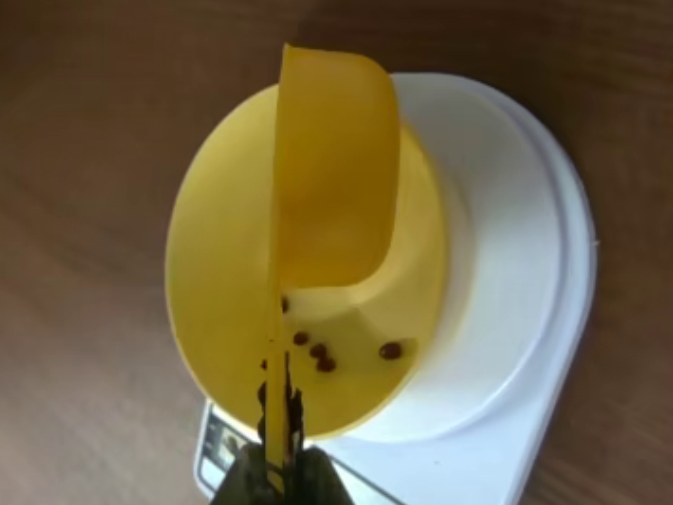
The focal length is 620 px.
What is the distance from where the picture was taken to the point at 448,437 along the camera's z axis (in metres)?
0.229

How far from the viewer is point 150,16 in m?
0.404

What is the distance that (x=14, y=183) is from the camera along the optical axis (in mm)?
490

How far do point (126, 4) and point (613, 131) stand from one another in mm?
340

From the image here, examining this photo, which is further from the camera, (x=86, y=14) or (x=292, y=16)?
(x=86, y=14)

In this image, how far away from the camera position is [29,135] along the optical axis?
19.04 inches

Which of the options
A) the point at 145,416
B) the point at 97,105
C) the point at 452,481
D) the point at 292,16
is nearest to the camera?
the point at 452,481

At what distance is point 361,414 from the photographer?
0.593 feet

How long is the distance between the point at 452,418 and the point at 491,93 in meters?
0.117

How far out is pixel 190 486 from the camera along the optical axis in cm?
33.8

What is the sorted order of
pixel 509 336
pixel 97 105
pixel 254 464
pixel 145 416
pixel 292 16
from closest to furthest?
pixel 254 464 → pixel 509 336 → pixel 292 16 → pixel 145 416 → pixel 97 105

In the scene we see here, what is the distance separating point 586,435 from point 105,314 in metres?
0.299

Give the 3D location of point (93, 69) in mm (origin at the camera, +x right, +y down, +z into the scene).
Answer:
(-178, -134, 438)

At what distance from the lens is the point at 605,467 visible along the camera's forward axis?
22.1 centimetres

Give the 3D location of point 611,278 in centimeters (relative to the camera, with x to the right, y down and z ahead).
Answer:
(9.8, 0.9, 22.7)

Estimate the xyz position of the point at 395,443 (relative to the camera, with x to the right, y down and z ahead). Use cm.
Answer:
(2.3, 7.4, 24.2)

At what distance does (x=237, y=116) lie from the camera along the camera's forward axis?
21.9cm

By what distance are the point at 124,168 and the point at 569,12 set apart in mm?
284

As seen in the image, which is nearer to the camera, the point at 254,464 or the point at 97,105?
the point at 254,464

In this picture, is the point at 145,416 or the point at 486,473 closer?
the point at 486,473

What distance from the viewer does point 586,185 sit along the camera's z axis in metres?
0.235

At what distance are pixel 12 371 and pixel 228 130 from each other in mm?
350

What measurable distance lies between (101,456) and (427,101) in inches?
12.09
